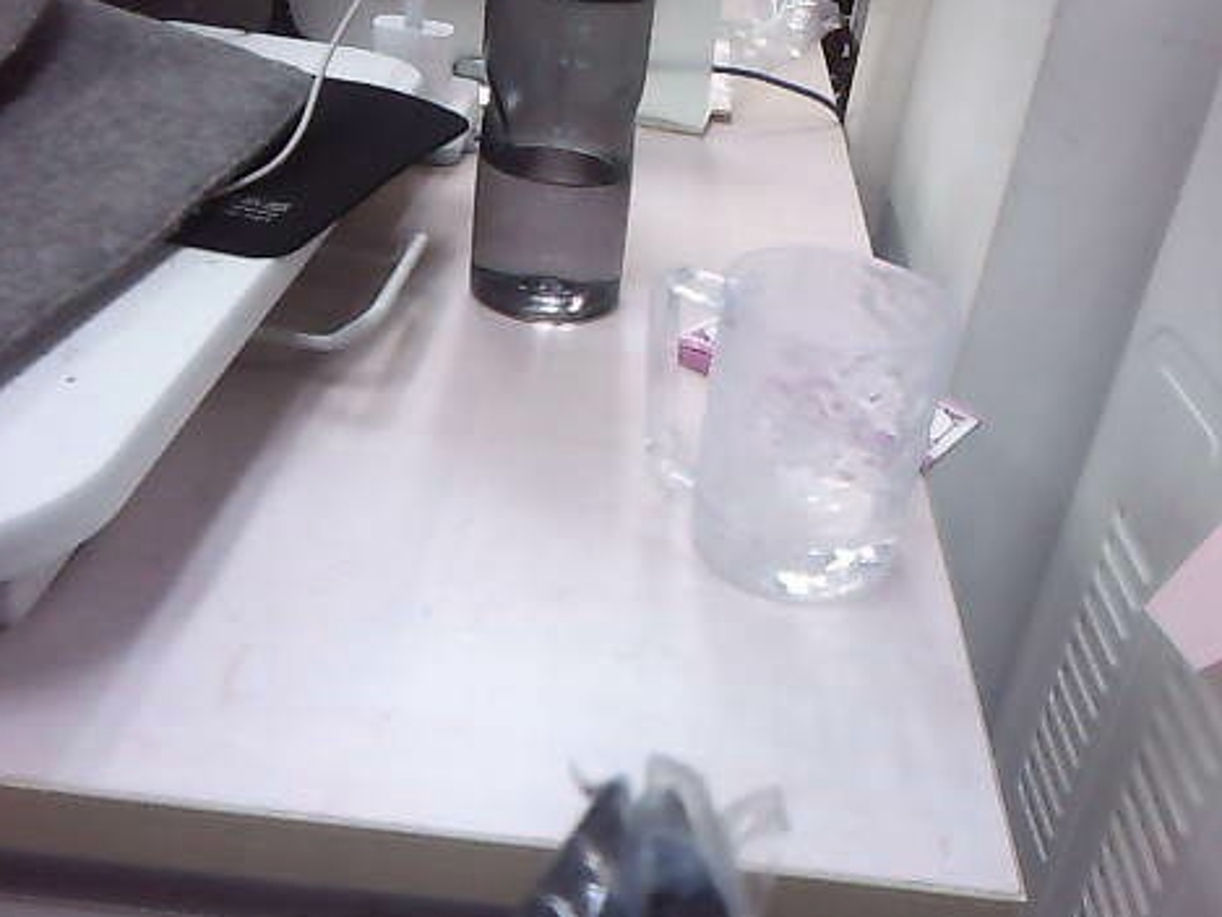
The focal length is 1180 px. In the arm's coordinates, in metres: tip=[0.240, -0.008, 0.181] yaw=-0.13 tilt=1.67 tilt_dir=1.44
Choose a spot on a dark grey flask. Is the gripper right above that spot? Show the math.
Dark grey flask: at (561, 92)
Where the gripper would land: below the image
Error right in the image ~ -0.069 m
Error up in the image ~ 0.438 m
Image right, in the arm's axes = (cos(yaw), sin(yaw)) = (cos(-0.13), sin(-0.13)) = (0.992, -0.130)
Image up, in the arm's axes = (-sin(yaw), cos(yaw)) = (0.130, 0.992)
Move = error right * image right + error up * image up = -0.069 * (0.992, -0.130) + 0.438 * (0.130, 0.992) = (-0.012, 0.443) m
Goal = tip + move = (0.240, -0.008) + (-0.012, 0.443) = (0.228, 0.435) m
Distance to move = sqrt((-0.012)**2 + 0.443**2) = 0.443 m
Lined up (within 0.02 m)? 0.443 >= 0.02, so no
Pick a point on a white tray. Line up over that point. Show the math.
White tray: at (53, 444)
Where the gripper would land: below the image
Error right in the image ~ -0.170 m
Error up in the image ~ 0.210 m
Image right, in the arm's axes = (cos(yaw), sin(yaw)) = (cos(-0.13), sin(-0.13)) = (0.992, -0.130)
Image up, in the arm's axes = (-sin(yaw), cos(yaw)) = (0.130, 0.992)
Move = error right * image right + error up * image up = -0.170 * (0.992, -0.130) + 0.210 * (0.130, 0.992) = (-0.141, 0.230) m
Goal = tip + move = (0.240, -0.008) + (-0.141, 0.230) = (0.099, 0.222) m
Distance to move = sqrt((-0.141)**2 + 0.230**2) = 0.270 m
Lined up before moving (within 0.02 m)? 0.270 >= 0.02, so no
